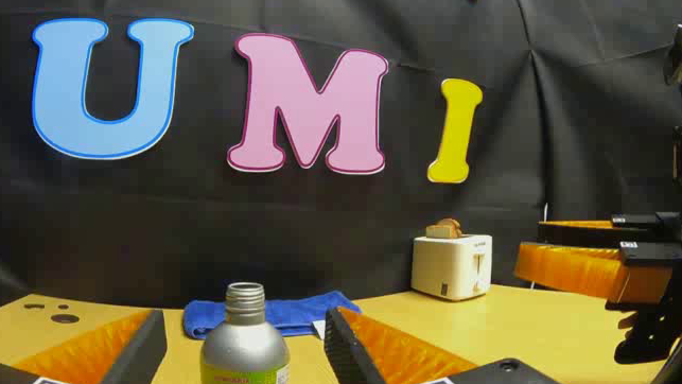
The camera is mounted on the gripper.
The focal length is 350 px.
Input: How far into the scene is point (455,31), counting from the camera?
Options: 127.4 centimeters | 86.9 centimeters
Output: 86.9 centimeters
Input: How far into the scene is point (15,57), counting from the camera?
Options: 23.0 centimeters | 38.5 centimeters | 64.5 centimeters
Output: 38.5 centimeters
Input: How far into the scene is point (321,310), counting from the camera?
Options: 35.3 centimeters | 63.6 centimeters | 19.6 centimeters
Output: 63.6 centimeters
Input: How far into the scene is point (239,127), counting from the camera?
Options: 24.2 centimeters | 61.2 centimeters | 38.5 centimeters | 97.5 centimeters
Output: 61.2 centimeters
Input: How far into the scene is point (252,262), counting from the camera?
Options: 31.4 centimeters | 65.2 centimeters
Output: 65.2 centimeters
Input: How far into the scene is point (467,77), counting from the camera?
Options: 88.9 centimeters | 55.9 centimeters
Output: 88.9 centimeters
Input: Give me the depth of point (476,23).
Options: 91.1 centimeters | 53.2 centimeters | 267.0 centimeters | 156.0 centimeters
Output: 91.1 centimeters
